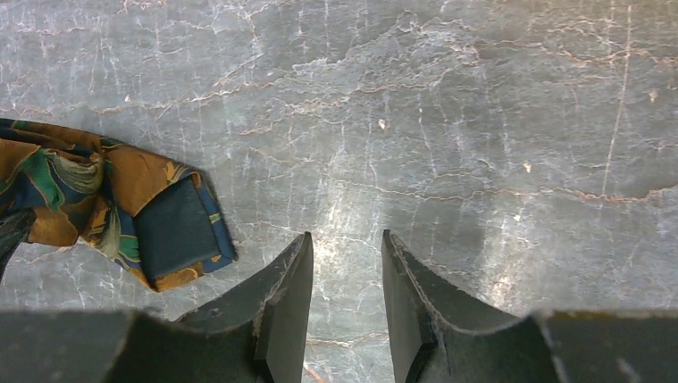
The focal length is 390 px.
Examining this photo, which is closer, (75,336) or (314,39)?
(75,336)

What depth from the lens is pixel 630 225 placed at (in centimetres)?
16.3

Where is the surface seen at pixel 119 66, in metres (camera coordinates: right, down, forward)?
(-0.142, -0.081, 0.253)

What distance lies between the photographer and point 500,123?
0.18 m

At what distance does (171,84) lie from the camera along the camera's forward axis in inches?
9.46

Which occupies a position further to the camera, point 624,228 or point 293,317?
point 624,228

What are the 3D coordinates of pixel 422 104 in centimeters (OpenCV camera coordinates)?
(4.2, -4.3, 19.2)

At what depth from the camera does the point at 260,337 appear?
0.213 feet

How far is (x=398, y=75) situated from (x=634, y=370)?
181 millimetres

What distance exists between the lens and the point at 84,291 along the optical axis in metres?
0.27

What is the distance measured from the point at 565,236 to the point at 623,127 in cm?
5.3

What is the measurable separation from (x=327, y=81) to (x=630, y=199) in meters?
0.15

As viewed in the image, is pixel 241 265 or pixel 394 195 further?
pixel 241 265

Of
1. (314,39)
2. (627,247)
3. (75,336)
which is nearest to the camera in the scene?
(75,336)

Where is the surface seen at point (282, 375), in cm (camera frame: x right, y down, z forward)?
(-1.2, 4.0, 8.3)

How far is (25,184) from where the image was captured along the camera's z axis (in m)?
0.20

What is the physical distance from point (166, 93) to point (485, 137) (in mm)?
189

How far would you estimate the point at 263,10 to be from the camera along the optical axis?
0.22m

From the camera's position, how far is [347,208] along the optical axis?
20.5 centimetres

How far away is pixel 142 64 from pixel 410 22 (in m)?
0.17

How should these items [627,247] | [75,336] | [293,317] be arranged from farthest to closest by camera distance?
[627,247]
[293,317]
[75,336]

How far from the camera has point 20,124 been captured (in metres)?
0.21

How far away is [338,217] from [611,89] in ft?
0.46
